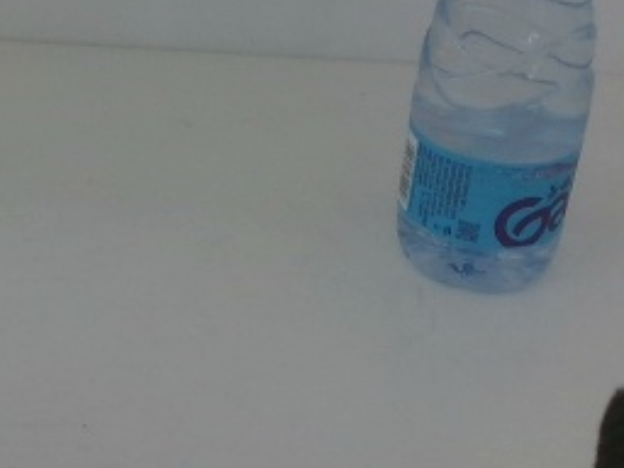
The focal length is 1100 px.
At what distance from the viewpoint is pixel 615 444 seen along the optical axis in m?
0.117

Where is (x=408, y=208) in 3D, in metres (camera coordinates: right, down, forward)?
(0.038, -0.010, 0.441)

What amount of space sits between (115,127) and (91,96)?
38mm

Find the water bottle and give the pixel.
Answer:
(503, 69)

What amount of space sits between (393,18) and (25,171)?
0.241 meters

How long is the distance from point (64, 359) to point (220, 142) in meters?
0.180

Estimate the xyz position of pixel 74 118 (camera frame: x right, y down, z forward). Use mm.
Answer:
(-119, -58, 545)

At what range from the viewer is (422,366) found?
1.331 ft

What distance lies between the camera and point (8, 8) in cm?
61.7

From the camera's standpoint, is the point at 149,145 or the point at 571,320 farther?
the point at 149,145

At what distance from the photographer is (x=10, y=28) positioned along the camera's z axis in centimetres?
62.5

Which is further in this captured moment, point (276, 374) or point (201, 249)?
point (201, 249)

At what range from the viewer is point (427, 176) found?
42.3cm

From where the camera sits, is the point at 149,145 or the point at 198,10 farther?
the point at 198,10

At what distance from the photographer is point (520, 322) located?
0.434 meters

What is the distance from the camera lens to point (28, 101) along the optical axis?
55.7 cm

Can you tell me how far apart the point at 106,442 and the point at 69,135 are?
0.216 meters

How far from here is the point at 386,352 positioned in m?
0.410
